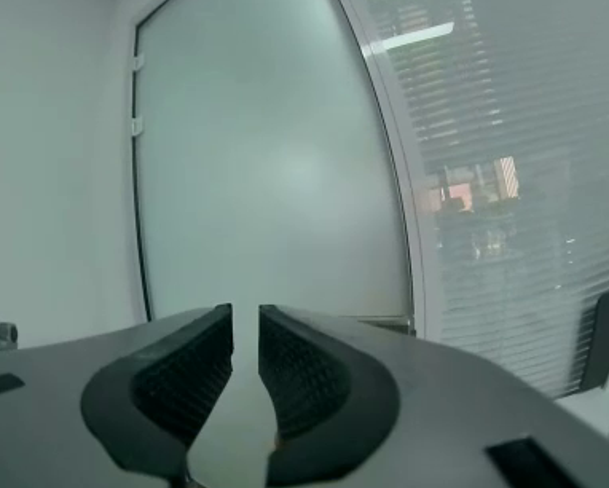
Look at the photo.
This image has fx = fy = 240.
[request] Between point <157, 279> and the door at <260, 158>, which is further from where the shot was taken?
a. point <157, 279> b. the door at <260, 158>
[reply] a. point <157, 279>
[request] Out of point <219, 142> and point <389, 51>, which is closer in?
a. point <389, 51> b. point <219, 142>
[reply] a. point <389, 51>
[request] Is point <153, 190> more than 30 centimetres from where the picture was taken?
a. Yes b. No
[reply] a. Yes
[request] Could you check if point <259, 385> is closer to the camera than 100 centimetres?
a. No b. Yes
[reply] b. Yes
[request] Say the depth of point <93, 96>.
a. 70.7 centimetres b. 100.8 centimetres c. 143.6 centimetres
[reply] a. 70.7 centimetres
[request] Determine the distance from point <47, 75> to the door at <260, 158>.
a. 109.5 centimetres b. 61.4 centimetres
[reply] a. 109.5 centimetres
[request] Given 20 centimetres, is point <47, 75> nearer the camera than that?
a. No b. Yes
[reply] a. No
